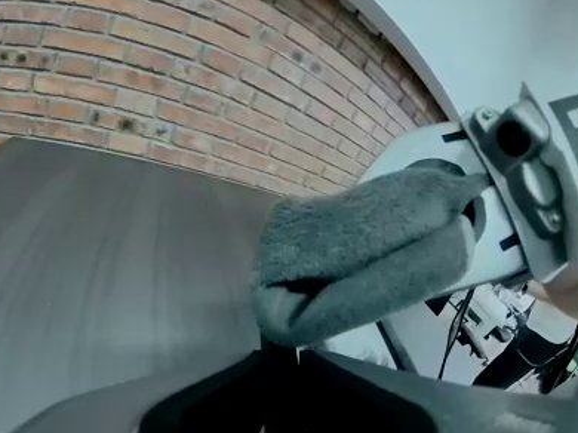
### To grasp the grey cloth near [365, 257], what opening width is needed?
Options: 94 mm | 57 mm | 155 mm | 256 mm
57 mm

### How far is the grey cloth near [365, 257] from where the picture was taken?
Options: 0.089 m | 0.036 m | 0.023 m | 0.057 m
0.089 m

